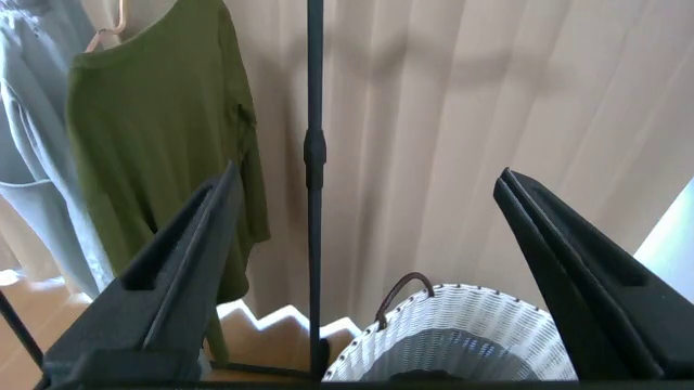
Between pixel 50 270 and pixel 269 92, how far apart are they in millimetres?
974

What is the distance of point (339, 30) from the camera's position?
0.67 meters

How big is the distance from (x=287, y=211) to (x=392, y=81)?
434 millimetres

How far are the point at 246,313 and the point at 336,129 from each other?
2.353 feet

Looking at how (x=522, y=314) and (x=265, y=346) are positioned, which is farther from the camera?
(x=265, y=346)

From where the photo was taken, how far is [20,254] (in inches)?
40.49

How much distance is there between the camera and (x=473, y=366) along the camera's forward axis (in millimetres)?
876

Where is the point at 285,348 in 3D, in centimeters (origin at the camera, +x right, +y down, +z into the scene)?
(-18.1, 46.9, 107.5)

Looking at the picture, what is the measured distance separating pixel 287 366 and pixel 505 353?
602 mm

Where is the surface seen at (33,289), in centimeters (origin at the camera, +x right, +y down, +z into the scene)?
(-100.5, 30.3, 111.8)

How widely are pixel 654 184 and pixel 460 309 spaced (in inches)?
19.29

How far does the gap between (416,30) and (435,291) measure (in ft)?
1.74

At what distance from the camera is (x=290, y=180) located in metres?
0.89

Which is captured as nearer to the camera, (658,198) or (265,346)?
(658,198)

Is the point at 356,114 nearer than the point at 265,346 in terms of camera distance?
Yes

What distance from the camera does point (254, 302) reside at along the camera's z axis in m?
1.16

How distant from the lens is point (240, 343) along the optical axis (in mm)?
1078

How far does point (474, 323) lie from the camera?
80.8cm

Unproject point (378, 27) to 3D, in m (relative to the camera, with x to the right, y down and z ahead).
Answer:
(0.066, -0.324, 0.673)

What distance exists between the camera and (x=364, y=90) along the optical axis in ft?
2.46

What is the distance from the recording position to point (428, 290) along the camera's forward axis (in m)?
0.73
